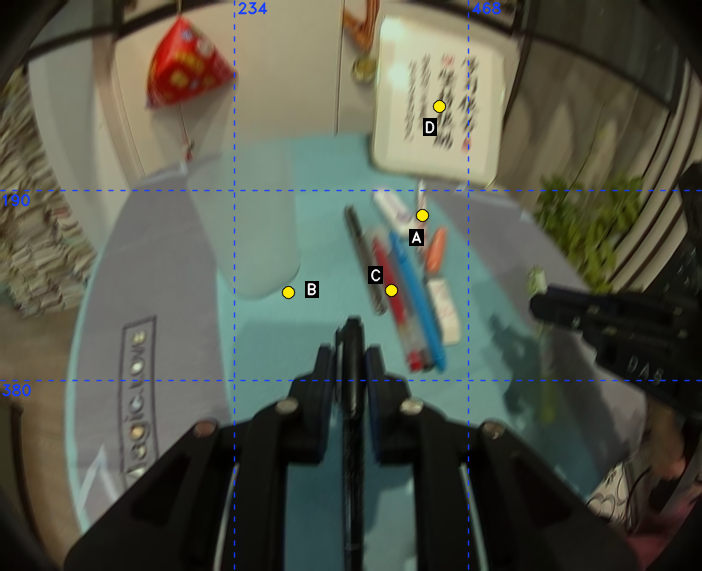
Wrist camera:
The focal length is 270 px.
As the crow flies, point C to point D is 28.0 centimeters.
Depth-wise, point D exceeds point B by 8.0 centimeters.
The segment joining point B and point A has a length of 16.4 centimeters.
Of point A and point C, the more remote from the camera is point A.
